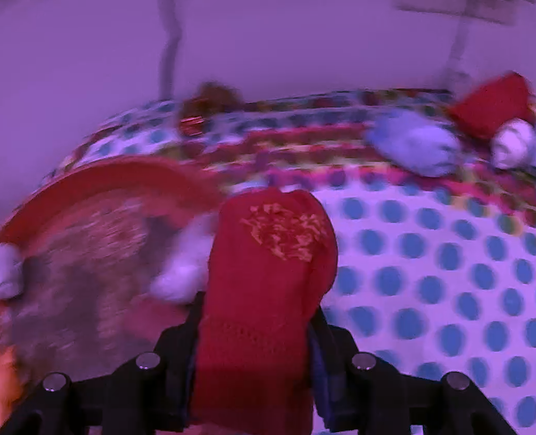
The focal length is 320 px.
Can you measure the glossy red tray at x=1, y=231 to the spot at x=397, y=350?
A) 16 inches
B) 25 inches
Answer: A
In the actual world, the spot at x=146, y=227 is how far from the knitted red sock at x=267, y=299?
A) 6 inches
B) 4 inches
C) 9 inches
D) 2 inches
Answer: C
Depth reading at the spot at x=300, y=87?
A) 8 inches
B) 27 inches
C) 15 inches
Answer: C
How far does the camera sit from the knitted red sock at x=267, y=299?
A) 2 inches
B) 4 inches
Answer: B
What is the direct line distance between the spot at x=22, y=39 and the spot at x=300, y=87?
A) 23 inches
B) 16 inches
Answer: B
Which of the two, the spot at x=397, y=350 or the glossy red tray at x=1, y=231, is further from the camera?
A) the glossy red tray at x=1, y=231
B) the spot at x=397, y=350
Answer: A
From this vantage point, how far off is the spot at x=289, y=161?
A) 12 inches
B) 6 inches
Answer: A
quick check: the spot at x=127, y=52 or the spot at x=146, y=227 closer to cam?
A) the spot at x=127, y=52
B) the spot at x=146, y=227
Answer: B
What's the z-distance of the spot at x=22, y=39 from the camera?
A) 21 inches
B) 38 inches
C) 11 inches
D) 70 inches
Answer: C
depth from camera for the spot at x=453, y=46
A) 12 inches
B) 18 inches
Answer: A
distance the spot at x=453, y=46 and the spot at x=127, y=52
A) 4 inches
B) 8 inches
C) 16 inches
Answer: C
